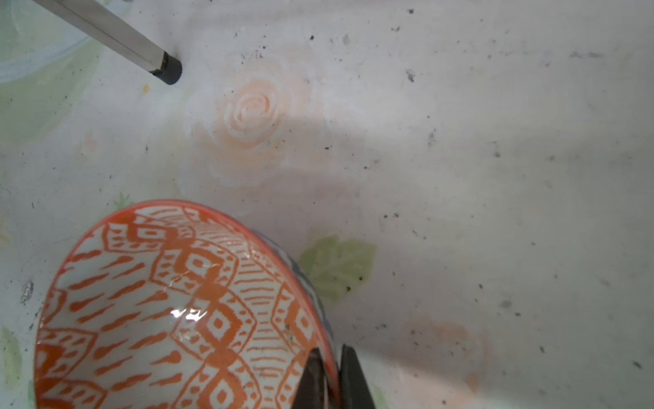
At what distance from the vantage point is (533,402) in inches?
4.19

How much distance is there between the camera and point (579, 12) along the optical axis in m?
0.112

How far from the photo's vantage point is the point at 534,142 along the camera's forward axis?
0.113 metres

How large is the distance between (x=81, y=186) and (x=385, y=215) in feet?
0.711

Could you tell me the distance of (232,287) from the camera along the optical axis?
13.1 centimetres

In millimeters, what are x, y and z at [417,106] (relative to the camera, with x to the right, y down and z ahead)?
(42, -43, 130)

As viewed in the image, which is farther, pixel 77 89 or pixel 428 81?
pixel 77 89

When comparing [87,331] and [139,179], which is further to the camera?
[139,179]

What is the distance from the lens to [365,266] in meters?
0.132

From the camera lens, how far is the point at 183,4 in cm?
18.6

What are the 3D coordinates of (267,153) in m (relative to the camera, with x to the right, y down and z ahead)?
(-0.033, -0.026, 0.155)

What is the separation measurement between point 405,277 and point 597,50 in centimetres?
11.4

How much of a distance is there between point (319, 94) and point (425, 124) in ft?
0.185

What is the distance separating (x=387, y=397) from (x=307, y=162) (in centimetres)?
10.9

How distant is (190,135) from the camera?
6.87 inches

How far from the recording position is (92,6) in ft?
0.445

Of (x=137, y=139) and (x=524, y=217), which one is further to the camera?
(x=137, y=139)
